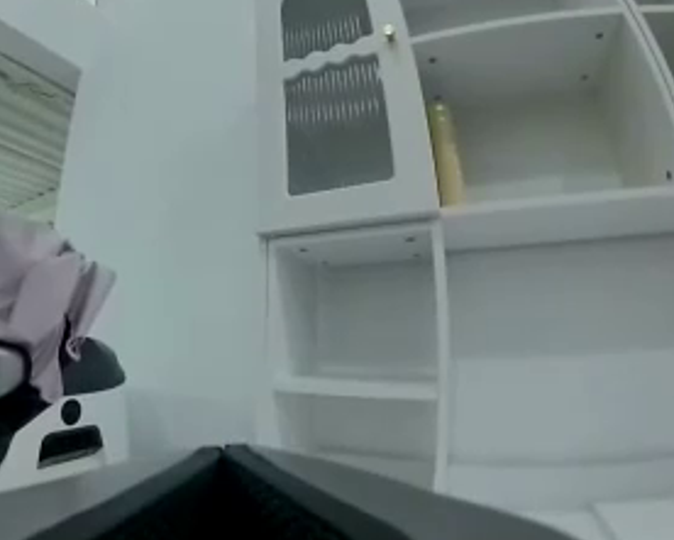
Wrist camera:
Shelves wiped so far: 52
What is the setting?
It is an indoor room with a tall shelving cabinet against a wall.

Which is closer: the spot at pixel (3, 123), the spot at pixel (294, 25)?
Looks like the spot at pixel (294, 25).

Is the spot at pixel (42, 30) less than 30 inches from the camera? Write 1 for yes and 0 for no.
0

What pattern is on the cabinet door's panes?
Rows of short wavy lines

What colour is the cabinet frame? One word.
White

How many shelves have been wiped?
52 shelves have been wiped so far.

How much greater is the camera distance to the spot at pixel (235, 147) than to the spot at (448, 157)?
Close to 13.5 inches.

